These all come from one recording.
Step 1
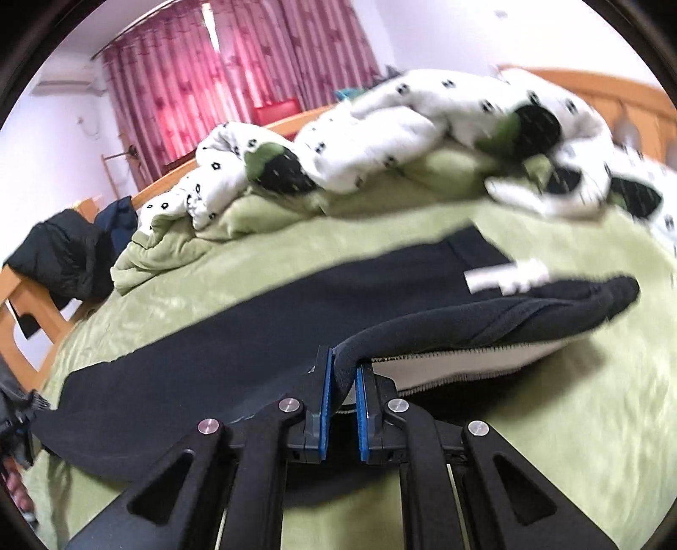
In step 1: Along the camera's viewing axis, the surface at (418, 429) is 2.7 inches out.
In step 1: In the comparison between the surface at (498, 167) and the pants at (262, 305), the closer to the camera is the pants at (262, 305).
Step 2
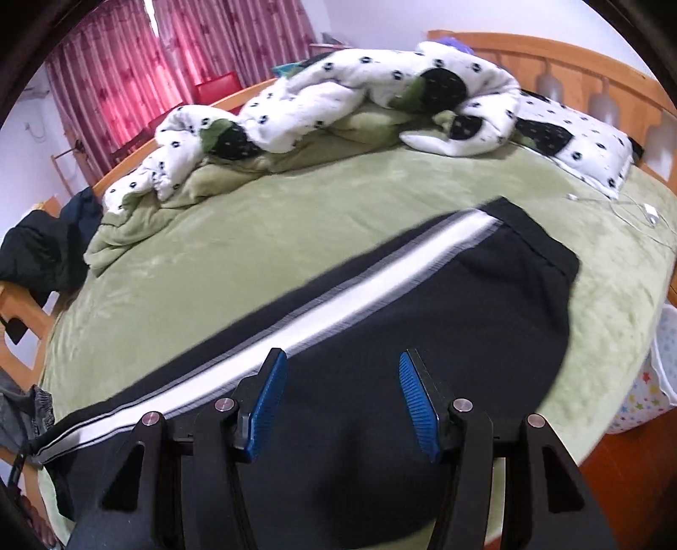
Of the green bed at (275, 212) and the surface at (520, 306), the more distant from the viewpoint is the green bed at (275, 212).
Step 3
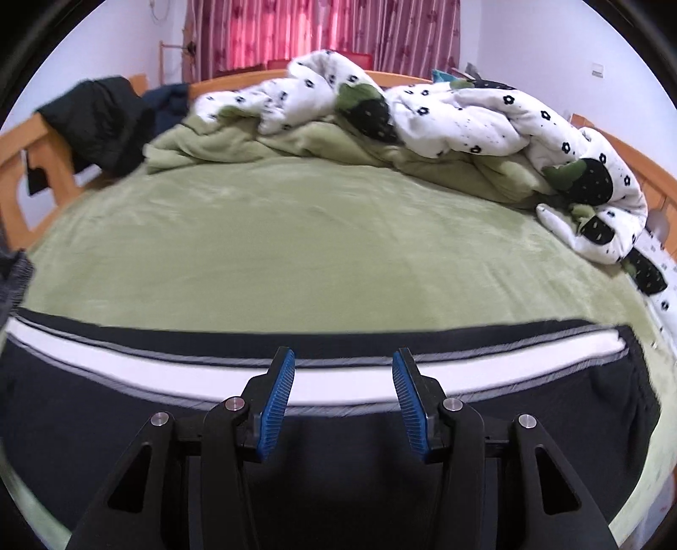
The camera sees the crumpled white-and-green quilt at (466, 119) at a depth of 15.8 inches.
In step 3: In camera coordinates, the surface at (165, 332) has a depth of 7.8 inches.
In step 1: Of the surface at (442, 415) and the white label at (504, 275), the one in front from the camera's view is the surface at (442, 415).
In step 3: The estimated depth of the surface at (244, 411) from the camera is 2.9 inches.
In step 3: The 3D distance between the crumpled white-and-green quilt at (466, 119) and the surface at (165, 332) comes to 23.5 inches.
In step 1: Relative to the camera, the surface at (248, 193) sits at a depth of 23.3 inches.
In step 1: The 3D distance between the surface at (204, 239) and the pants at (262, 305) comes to 16.0 inches.
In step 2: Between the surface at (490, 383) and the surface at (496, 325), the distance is 2.3 inches.
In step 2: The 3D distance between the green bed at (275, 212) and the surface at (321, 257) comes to 7.7 inches.
